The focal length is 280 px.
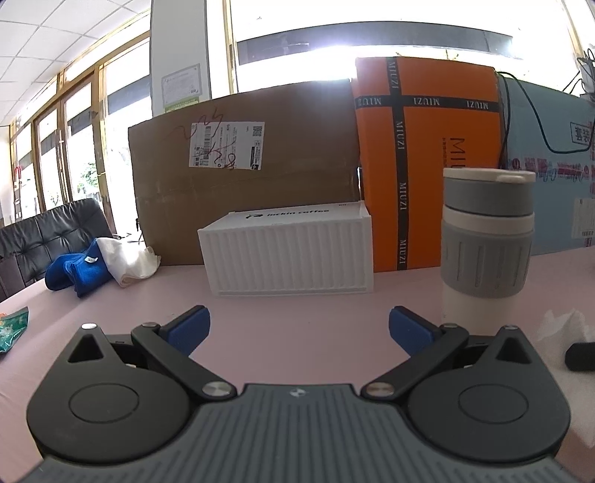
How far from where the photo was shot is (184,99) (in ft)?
5.135

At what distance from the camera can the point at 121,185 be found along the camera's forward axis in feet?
7.990

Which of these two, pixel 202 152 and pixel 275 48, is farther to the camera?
pixel 275 48

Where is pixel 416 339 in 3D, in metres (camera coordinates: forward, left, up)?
(0.106, -0.050, -0.042)

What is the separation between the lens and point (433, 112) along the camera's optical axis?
0.955 ft

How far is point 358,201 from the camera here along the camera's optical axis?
395mm

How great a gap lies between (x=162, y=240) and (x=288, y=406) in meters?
0.495

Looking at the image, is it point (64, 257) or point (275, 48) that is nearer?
point (64, 257)

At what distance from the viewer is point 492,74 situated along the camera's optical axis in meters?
0.258

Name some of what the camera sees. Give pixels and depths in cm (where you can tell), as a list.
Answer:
- cardboard box [242,167]: 41.6 cm
- orange box [431,164]: 31.6 cm
- white ribbed box [288,251]: 32.9 cm
- tissue [565,327]

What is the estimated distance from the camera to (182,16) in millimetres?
1347

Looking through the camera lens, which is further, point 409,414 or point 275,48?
point 275,48

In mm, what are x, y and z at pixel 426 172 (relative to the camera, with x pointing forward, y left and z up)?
(321, -163, 88)

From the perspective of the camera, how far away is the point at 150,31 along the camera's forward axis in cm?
139.5

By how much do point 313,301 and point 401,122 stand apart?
24.4 cm

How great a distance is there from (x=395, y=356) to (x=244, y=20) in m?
3.451

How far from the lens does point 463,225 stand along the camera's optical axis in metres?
0.171

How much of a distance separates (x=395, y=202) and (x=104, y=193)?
297.7cm
